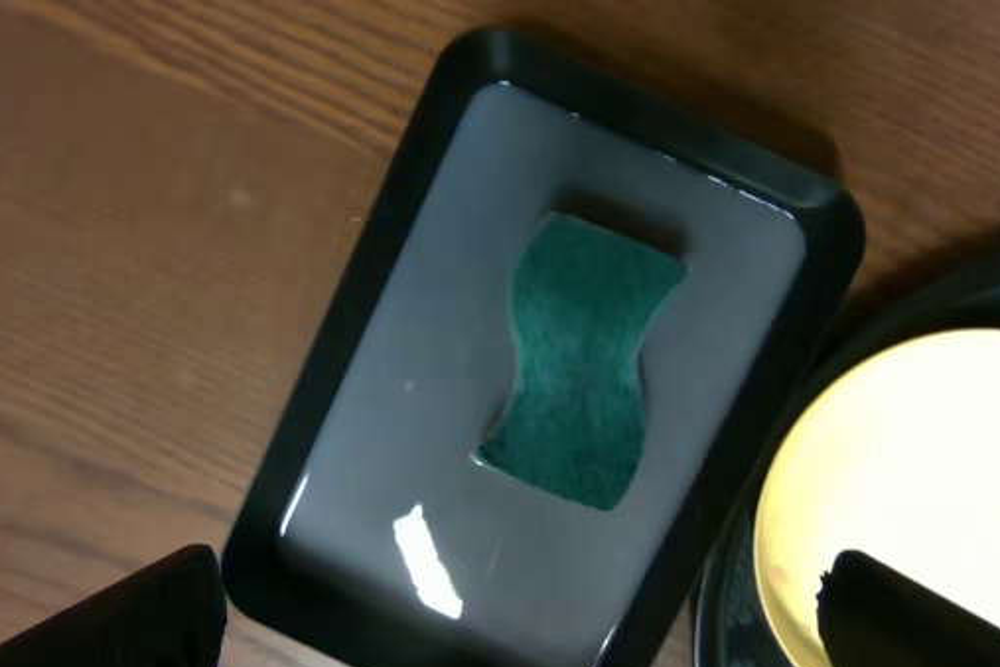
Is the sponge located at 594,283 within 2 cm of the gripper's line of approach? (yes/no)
No.

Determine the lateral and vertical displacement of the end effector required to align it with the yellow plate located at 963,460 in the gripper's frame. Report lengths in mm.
Right by 203 mm and down by 100 mm.

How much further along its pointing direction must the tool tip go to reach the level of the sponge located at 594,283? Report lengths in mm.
180 mm.

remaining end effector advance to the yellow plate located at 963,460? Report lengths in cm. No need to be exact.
17 cm.

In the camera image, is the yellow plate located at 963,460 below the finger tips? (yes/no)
No.

